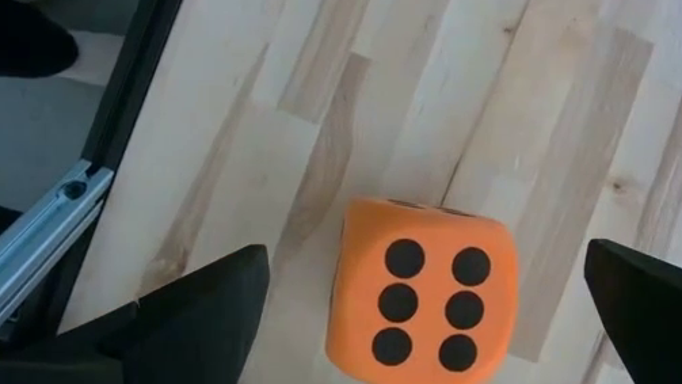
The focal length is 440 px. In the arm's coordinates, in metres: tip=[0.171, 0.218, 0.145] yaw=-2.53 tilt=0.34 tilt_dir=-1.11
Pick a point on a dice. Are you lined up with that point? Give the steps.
Dice: at (427, 274)
Where the gripper would land: (411, 231)
Error right in the image ≈ 0.007 m
Error up in the image ≈ -0.018 m
Image right, in the arm's axes = (cos(yaw), sin(yaw)) = (cos(-2.53), sin(-2.53)) = (-0.819, -0.574)
Image up, in the arm's axes = (-sin(yaw), cos(yaw)) = (0.574, -0.819)
Move = error right × image right + error up × image up = 0.007 × (-0.819, -0.574) + (-0.018) × (0.574, -0.819) = (-0.016, 0.011) m
Target = tip + move = (0.171, 0.218) + (-0.016, 0.011) = (0.155, 0.229) m
Distance to move = √((-0.016)² + 0.011²) = 0.019 m
Lined up (within 0.02 m)? 0.019 < 0.02, so yes
